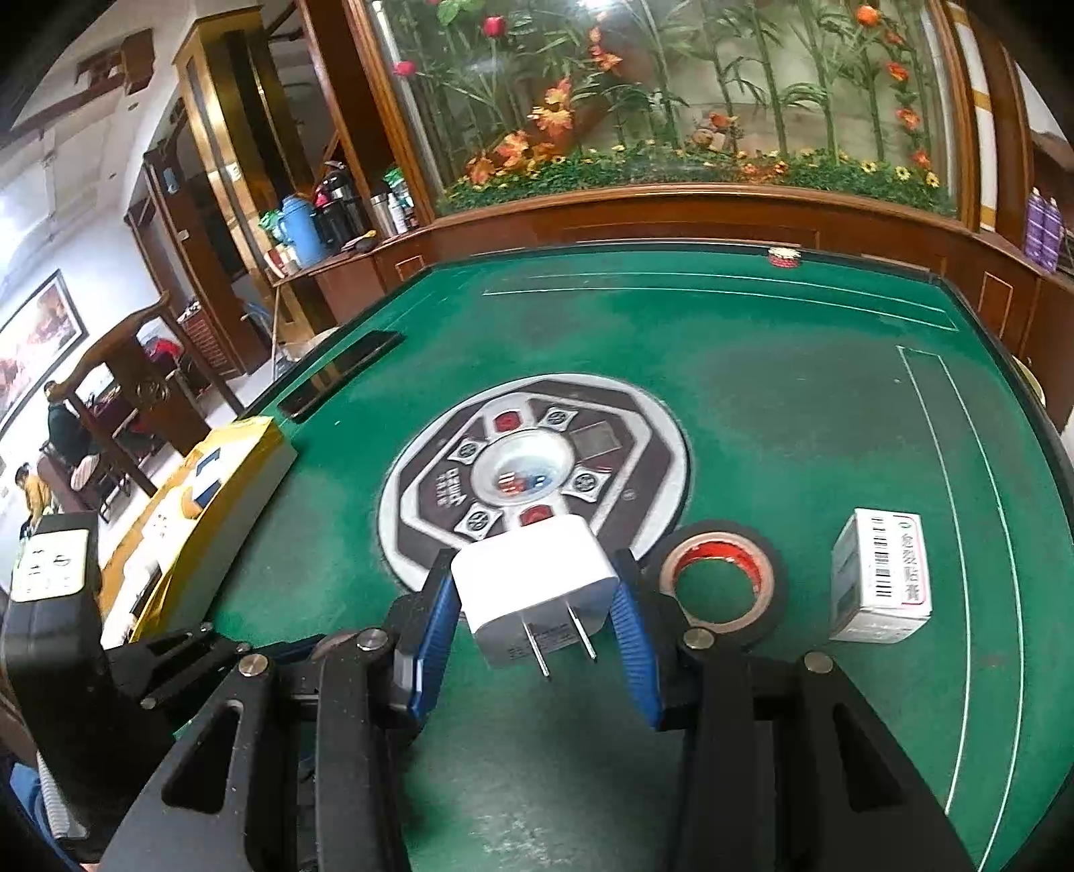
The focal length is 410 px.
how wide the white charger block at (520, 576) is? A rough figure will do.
39 millimeters
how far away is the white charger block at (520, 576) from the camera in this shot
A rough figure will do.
103 millimeters
